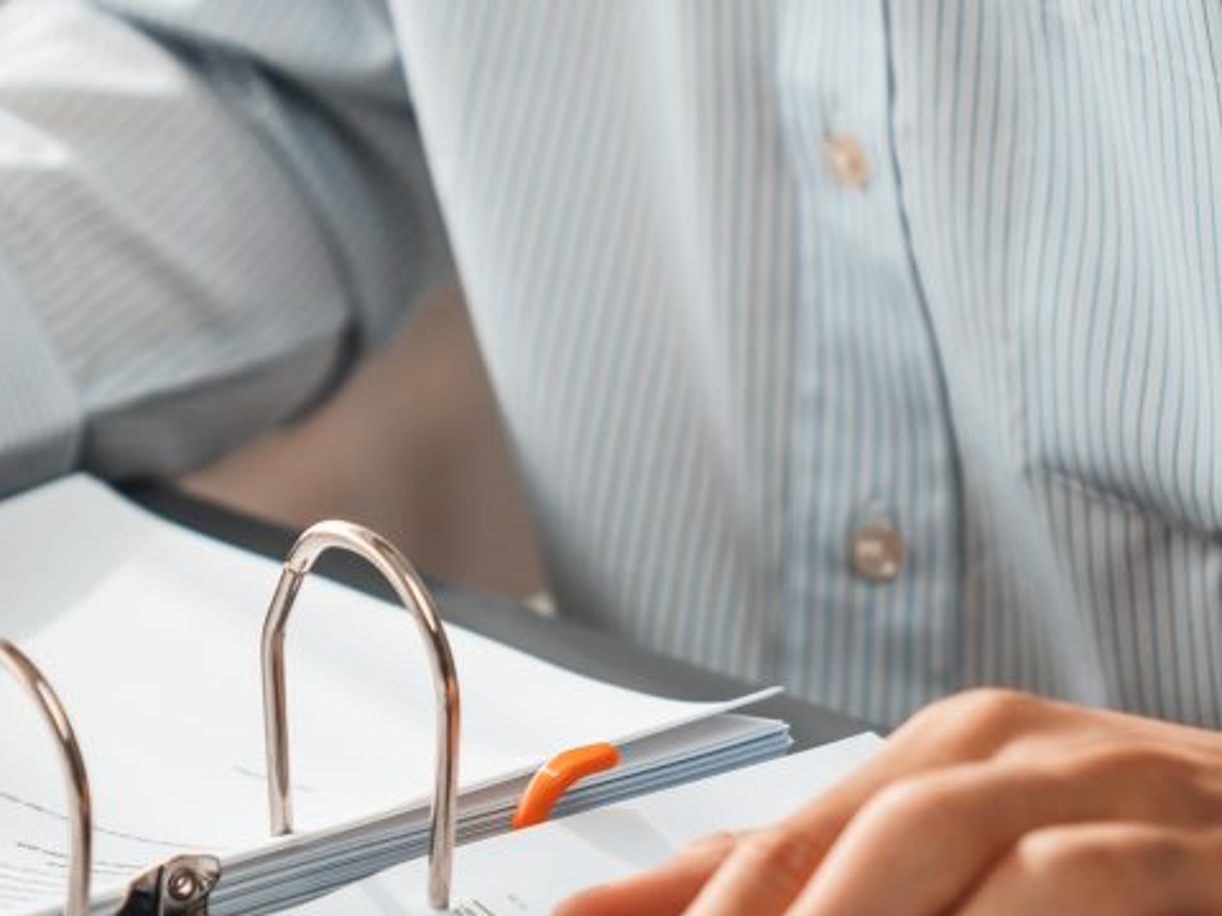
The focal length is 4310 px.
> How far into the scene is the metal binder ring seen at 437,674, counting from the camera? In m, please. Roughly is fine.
0.65 meters
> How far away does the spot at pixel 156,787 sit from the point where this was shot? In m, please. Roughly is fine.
0.69 meters
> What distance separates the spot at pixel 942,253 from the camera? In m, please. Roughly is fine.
0.86 meters
